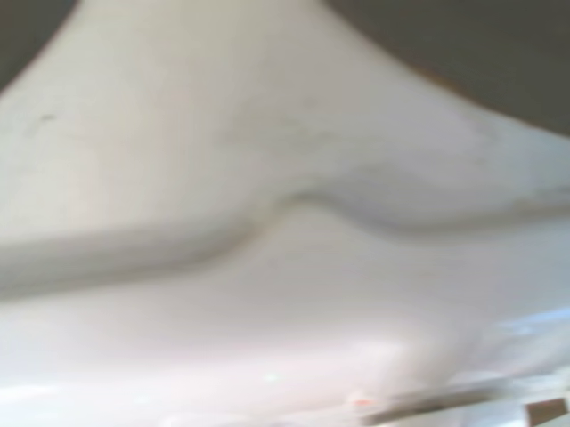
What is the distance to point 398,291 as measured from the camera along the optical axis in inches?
4.07

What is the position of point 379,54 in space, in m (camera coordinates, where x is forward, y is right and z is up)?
(0.116, 0.019, 0.035)

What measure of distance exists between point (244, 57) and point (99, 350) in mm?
65

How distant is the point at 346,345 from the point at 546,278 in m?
0.042

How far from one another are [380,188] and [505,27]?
0.046 meters

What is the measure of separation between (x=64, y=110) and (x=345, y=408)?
9.6 centimetres

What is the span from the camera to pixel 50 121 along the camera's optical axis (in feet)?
0.358

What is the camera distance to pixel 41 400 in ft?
0.326

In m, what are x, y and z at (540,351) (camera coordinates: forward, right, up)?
(0.116, 0.053, -0.029)

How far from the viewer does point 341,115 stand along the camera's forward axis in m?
0.115

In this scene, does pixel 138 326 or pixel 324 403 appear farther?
pixel 324 403

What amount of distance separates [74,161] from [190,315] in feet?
0.131

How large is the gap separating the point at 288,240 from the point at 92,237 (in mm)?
40

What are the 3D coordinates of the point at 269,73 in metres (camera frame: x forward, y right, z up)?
(0.114, -0.005, 0.031)

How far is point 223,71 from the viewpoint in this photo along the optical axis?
0.371ft

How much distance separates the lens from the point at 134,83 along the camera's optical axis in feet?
0.365

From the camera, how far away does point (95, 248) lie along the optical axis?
0.108m

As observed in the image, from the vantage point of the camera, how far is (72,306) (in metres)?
0.098

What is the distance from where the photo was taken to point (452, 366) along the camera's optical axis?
0.114m
